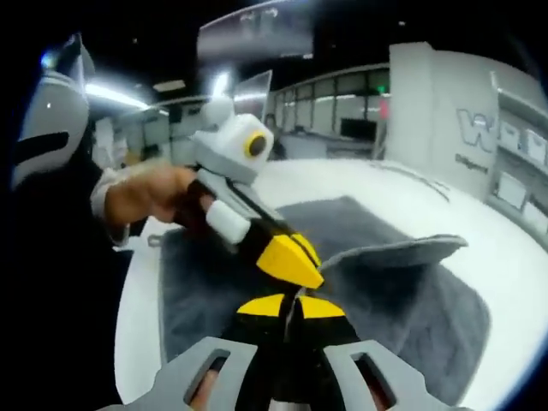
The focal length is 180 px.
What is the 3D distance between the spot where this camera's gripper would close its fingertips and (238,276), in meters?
0.08

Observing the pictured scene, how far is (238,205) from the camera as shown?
138 millimetres

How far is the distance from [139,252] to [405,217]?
486mm

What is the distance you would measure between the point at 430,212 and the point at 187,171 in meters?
0.49

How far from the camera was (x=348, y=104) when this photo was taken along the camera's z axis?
3.68 metres

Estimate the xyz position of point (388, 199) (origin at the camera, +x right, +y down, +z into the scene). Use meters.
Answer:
(0.258, -0.033, 0.402)

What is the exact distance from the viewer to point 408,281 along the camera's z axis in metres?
0.17

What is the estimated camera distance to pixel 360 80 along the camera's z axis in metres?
3.12

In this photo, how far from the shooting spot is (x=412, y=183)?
1.878 ft

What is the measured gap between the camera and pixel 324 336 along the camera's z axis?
2.61 inches

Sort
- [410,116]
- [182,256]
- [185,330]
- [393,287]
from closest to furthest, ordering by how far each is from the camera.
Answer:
[185,330], [393,287], [182,256], [410,116]

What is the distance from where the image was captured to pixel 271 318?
83mm

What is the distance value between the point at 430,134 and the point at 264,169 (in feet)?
8.50

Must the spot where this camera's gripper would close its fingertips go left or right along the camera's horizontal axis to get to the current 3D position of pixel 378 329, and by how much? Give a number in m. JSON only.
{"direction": "right", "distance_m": 0.071}

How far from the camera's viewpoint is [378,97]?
9.586 feet

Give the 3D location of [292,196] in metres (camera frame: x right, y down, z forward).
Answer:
(0.017, -0.036, 0.390)

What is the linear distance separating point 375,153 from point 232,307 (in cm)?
294.2

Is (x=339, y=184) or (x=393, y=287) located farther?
(x=339, y=184)

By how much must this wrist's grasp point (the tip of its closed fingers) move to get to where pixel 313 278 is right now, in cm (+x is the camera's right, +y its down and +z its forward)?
(0.9, -0.9, -0.5)

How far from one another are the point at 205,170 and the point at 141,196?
0.339 feet

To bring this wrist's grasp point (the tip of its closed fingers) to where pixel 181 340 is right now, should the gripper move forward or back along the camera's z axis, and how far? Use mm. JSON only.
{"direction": "back", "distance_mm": 24}

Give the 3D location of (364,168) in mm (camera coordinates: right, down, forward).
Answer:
(341, -193, 713)

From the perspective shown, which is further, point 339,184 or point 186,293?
point 339,184

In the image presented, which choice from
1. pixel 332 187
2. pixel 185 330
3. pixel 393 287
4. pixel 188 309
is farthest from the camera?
pixel 332 187

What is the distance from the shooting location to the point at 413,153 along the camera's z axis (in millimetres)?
2087

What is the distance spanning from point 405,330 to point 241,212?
0.590 feet
